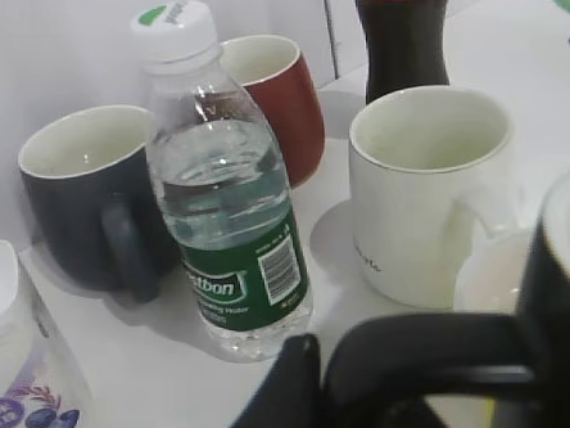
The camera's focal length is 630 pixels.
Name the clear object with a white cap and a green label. A plastic water bottle
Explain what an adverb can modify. An adverb can modify a verb, an adjective or another adverb.
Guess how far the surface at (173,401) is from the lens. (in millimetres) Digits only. 313
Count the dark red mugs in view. There is one dark red mug.
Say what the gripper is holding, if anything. Nothing that can be seen
